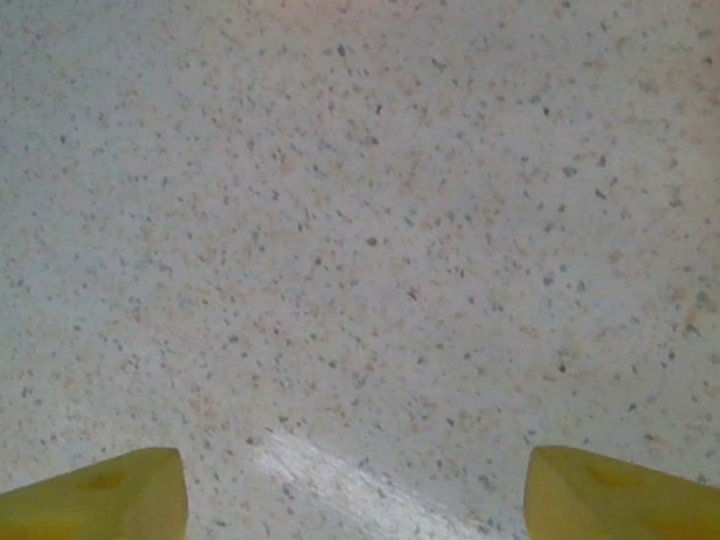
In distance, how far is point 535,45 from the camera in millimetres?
209

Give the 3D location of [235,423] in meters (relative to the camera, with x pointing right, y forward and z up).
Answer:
(-0.049, 0.254, -0.060)

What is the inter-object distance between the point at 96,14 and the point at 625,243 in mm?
263

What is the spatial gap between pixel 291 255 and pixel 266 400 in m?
0.06

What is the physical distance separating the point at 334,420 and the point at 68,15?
24.1 cm

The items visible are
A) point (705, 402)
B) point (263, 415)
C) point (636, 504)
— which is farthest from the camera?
point (263, 415)

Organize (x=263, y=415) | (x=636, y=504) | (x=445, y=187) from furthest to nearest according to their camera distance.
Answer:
(x=263, y=415) > (x=445, y=187) > (x=636, y=504)

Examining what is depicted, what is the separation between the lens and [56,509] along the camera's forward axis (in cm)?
7.2

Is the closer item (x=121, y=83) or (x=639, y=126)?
(x=639, y=126)

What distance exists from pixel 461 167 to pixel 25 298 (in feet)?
0.75

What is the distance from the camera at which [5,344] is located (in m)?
0.32

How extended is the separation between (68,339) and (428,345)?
17.8cm

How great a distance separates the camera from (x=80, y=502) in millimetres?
73

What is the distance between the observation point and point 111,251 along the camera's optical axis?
0.952 feet

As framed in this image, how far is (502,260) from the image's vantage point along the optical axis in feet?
0.69

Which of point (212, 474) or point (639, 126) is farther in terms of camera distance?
point (212, 474)

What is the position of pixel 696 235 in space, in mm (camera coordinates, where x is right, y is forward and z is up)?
(96, 186, 10)

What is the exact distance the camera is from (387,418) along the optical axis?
0.742 ft

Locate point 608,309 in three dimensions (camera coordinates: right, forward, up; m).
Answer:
(0.074, 0.196, -0.012)

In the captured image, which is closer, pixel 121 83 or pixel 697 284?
pixel 697 284

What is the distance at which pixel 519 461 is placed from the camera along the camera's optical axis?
20.6cm

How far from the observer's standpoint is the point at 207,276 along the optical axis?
265 millimetres
